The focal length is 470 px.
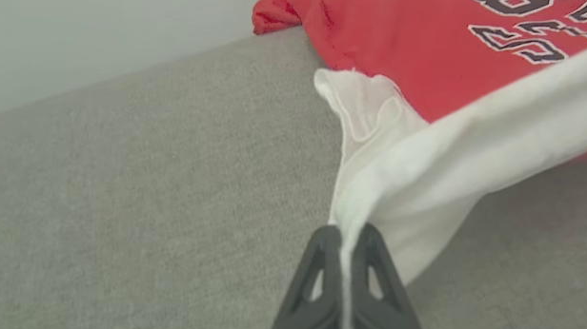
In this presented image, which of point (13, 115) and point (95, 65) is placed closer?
point (13, 115)

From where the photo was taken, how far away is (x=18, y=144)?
0.328 metres

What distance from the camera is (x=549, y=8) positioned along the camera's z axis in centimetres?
30.2

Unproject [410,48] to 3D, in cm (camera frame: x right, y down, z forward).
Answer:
(7.7, -7.7, 30.5)

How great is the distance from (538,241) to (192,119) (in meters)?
0.209

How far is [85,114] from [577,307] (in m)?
0.316

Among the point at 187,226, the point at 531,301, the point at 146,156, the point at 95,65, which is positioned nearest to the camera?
the point at 531,301

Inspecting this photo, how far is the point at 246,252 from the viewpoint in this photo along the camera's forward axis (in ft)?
0.684

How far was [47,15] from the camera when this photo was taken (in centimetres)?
50.4

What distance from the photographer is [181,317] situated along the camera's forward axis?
7.60 inches

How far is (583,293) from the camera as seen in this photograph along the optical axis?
0.156m

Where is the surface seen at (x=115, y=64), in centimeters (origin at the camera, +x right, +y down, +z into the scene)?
(-19.0, -10.8, 54.7)

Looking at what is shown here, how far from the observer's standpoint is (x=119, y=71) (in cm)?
55.3

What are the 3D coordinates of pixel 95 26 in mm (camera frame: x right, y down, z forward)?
(-199, -140, 518)

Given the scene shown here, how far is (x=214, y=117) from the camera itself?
29.3 centimetres

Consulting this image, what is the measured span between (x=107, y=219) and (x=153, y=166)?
0.038 meters

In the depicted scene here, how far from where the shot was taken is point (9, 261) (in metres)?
0.242

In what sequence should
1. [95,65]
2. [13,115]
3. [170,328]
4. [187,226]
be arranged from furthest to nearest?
[95,65]
[13,115]
[187,226]
[170,328]

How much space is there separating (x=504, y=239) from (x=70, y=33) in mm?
488

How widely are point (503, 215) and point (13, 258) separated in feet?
0.765

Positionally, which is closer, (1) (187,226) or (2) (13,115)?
(1) (187,226)

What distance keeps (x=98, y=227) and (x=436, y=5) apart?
27.0 cm

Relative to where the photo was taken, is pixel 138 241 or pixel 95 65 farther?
pixel 95 65
